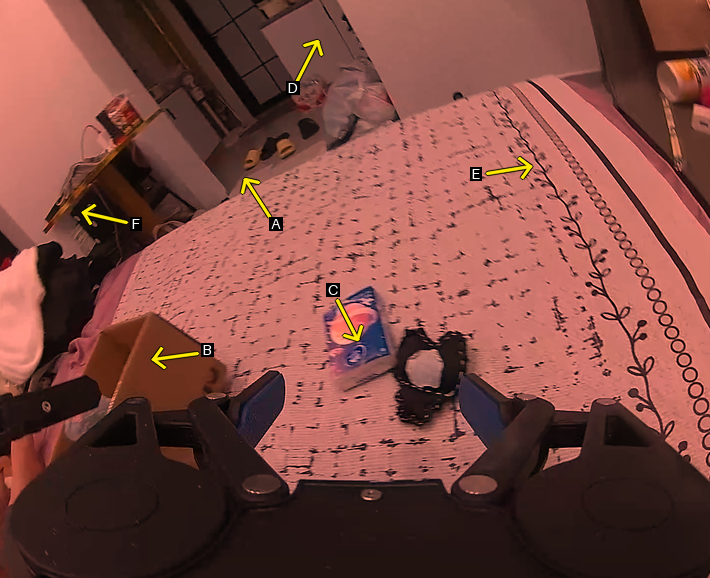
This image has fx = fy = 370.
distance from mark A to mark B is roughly 80.7 inches
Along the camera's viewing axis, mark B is 10.7 inches out.
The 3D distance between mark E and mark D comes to 100.2 inches.
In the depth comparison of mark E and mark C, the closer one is mark C.
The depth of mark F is 53.8 inches.
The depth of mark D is 87.3 inches.
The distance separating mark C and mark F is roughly 68.3 inches.
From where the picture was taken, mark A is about 83.5 inches away.
